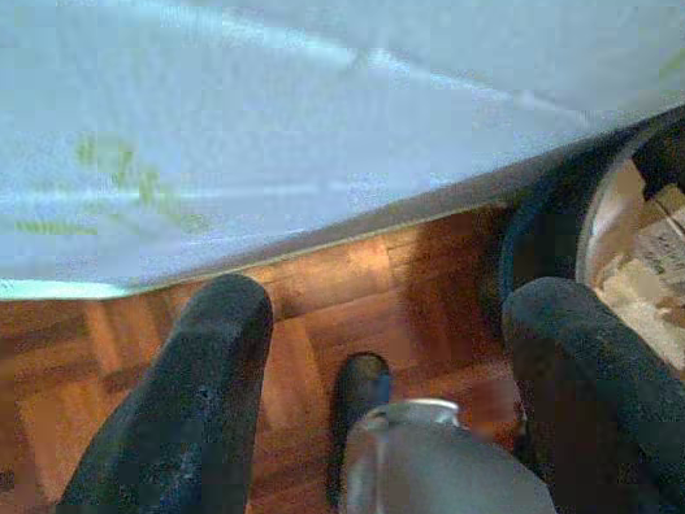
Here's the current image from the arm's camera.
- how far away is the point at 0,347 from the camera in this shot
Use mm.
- About 592 mm
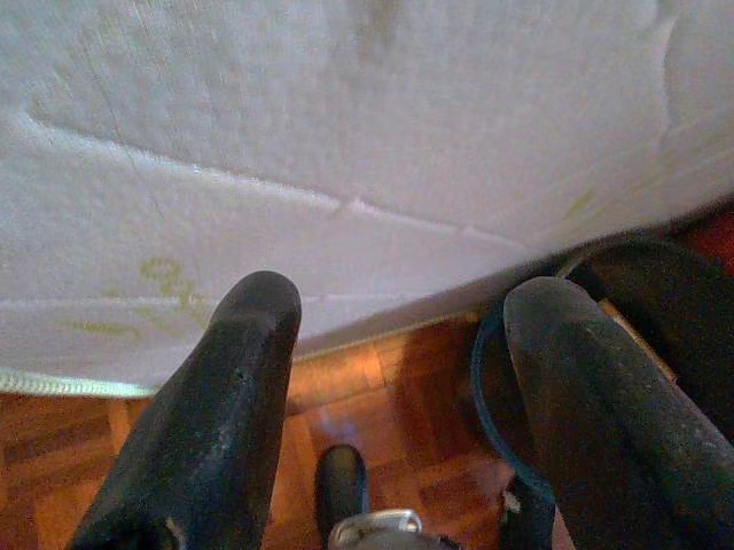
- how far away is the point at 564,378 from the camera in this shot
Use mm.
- About 75 mm
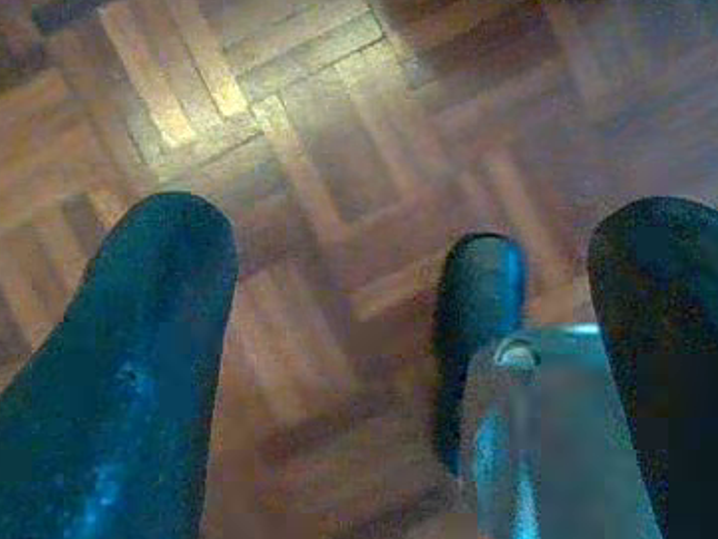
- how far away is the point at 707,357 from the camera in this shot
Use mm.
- About 74 mm
